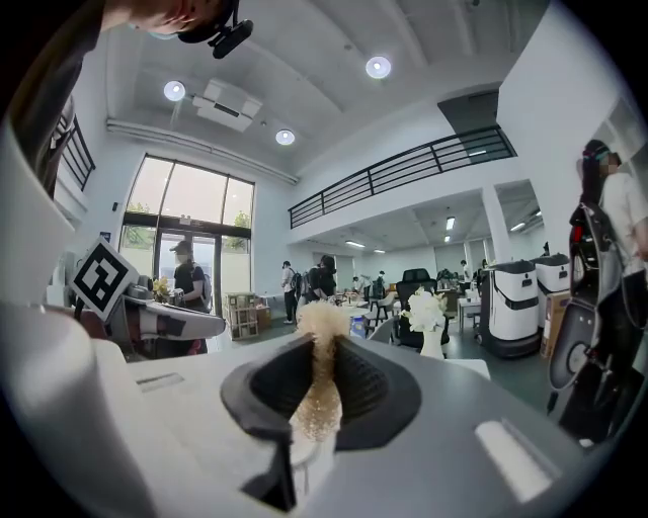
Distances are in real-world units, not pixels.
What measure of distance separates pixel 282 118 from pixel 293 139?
2.494ft

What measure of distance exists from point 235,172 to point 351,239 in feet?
14.730

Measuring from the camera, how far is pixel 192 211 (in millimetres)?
3215

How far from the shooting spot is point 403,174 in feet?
9.441

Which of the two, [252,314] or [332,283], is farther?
[252,314]

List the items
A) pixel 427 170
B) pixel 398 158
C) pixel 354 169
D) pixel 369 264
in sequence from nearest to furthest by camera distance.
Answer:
pixel 427 170 < pixel 398 158 < pixel 354 169 < pixel 369 264

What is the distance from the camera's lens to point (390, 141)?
9.919ft

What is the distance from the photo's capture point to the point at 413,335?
1.429 meters

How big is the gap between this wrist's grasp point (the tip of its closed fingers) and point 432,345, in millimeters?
437

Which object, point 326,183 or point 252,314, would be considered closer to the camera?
point 252,314

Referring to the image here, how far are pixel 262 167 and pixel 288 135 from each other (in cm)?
141.7

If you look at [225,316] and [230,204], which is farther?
[230,204]

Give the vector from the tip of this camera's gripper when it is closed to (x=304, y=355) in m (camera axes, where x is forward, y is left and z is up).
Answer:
(-0.021, 0.006, -0.008)

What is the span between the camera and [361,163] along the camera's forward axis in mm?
3530

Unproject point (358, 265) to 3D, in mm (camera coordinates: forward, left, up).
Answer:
(6436, -1438, -311)

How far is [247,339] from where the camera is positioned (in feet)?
8.210

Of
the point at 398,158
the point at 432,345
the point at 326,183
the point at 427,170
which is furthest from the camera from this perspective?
the point at 326,183

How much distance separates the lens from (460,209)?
2.909 m

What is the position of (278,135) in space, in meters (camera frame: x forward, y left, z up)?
(3.447, 1.284, 3.418)

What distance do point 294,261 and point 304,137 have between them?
416.1cm

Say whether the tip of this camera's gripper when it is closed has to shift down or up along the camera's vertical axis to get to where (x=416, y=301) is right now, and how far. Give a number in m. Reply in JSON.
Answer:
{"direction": "down", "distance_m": 0.078}

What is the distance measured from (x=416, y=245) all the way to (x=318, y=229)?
3692 mm

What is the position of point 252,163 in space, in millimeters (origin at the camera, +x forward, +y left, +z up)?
(4103, 2302, 3011)

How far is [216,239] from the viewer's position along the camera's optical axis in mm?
3663

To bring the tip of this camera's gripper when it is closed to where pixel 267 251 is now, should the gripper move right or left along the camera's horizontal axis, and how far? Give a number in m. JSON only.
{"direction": "left", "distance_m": 1.741}

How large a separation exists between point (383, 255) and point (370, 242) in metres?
0.856

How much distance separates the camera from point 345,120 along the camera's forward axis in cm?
355.5
